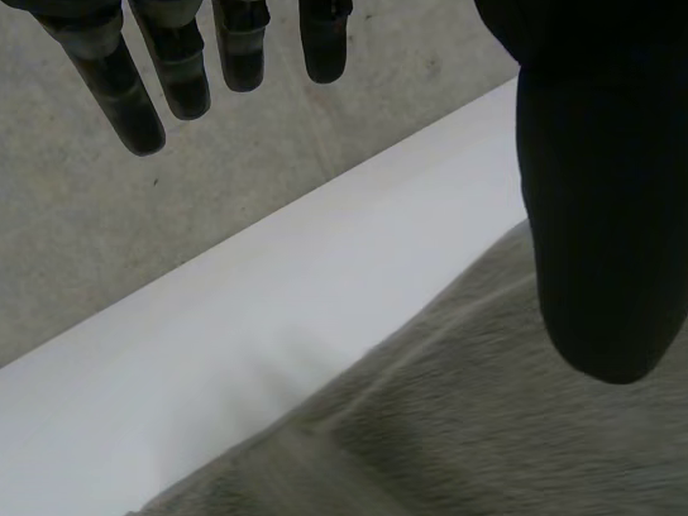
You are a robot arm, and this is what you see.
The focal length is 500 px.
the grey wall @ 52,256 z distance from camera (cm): 53.8
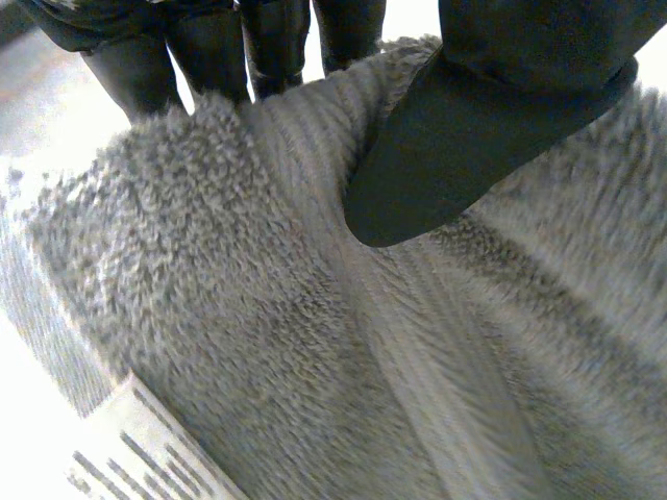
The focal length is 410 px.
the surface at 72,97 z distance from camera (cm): 92.8
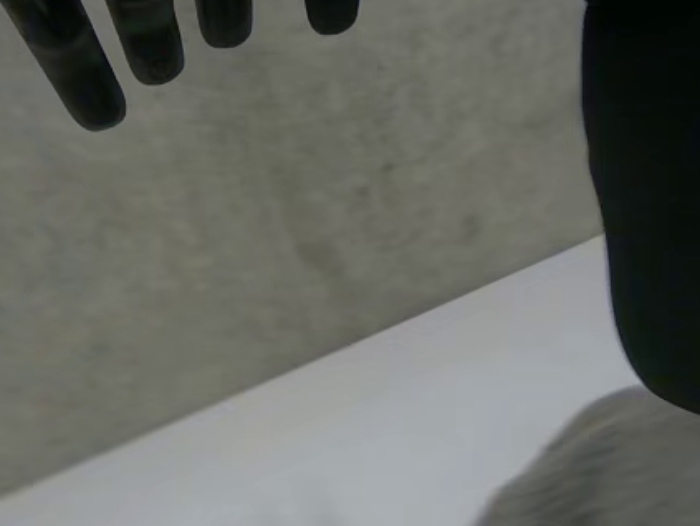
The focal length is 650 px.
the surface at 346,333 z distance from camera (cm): 71.2
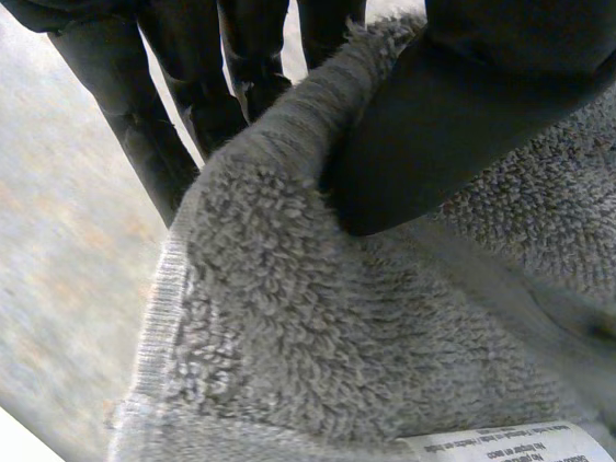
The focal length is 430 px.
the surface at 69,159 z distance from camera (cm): 67.7
